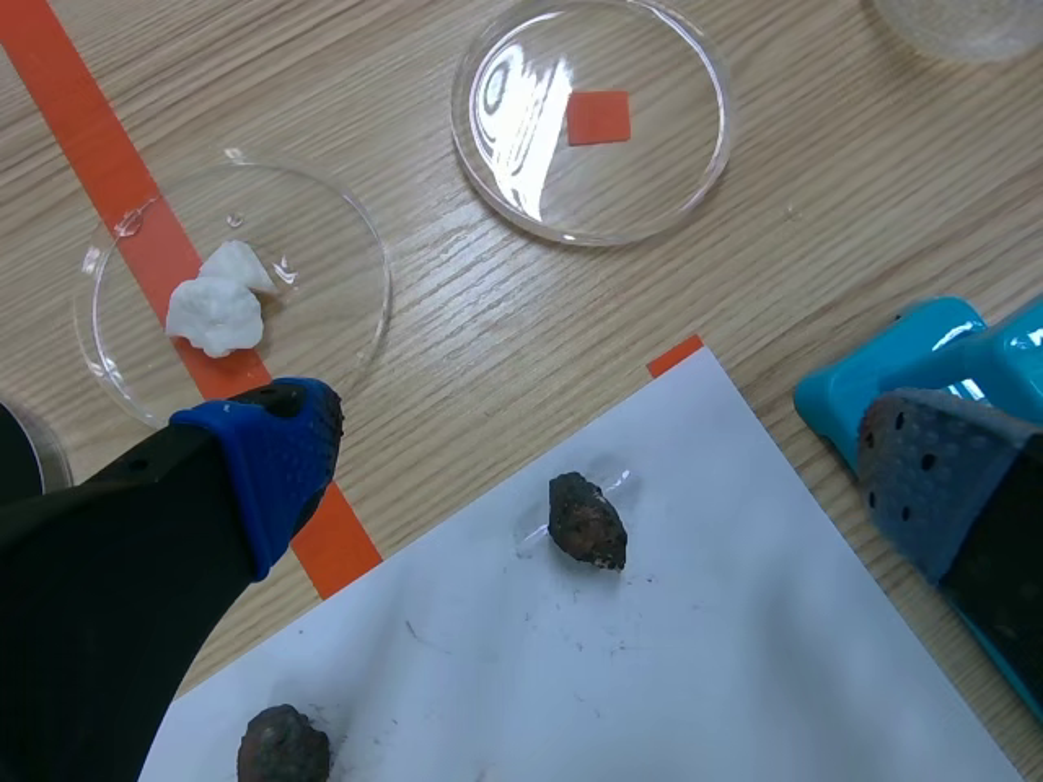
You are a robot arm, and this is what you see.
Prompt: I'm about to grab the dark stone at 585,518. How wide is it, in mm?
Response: About 19 mm

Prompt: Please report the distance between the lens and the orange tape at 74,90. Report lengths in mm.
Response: About 210 mm

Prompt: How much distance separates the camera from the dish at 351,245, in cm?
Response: About 20.2 cm

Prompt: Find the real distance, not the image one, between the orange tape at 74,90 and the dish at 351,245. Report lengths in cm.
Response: About 10.9 cm

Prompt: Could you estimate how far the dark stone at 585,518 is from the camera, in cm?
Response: About 16.8 cm

